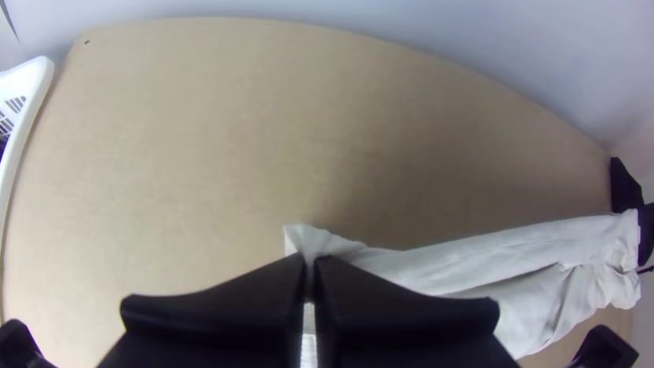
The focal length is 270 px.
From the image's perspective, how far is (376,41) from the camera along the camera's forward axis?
257 mm

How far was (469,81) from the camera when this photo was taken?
0.277m

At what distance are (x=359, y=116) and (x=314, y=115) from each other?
1.45 inches

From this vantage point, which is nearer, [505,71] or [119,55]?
[119,55]

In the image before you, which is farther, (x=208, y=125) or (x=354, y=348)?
(x=208, y=125)

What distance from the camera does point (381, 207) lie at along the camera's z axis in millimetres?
187

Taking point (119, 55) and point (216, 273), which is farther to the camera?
point (119, 55)

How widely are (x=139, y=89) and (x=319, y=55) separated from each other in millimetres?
161

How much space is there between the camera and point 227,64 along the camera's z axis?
0.661ft

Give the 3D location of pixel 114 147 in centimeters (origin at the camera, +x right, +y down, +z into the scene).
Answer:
(-15.6, -2.8, 15.4)

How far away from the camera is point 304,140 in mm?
192

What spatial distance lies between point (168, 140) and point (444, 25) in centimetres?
39.1

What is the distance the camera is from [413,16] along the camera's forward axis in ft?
1.052

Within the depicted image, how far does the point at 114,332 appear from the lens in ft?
0.367

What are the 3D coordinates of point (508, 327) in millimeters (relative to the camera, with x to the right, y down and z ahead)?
(172, 131, 184)

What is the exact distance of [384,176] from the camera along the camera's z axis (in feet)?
0.646

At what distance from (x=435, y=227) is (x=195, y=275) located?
0.559 ft

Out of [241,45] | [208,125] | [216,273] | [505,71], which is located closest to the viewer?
[216,273]

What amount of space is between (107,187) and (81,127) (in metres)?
0.069

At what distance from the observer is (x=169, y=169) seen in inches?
6.30

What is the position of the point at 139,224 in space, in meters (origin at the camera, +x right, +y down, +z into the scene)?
(-0.120, 0.026, 0.142)

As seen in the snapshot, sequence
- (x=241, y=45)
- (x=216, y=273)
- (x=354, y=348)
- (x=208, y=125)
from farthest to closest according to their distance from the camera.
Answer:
(x=241, y=45) > (x=208, y=125) > (x=216, y=273) > (x=354, y=348)
